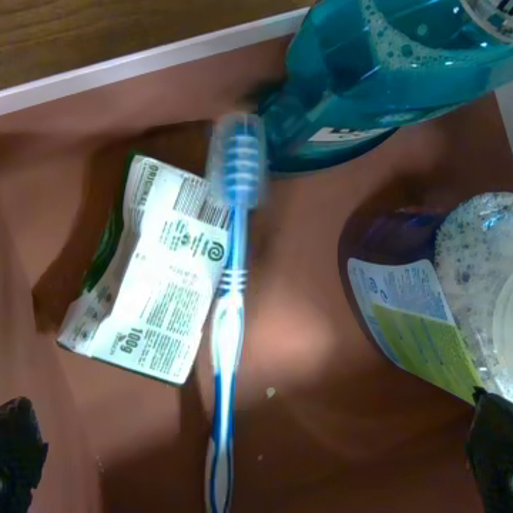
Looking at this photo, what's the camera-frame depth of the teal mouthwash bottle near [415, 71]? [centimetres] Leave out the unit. 10.1
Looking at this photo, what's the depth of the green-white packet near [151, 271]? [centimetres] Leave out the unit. 18.8
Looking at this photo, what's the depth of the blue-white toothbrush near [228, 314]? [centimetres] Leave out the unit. 19.9
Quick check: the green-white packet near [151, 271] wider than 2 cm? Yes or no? Yes.
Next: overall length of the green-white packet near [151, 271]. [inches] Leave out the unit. 3.3
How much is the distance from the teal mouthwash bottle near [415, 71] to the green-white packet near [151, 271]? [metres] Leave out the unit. 0.125
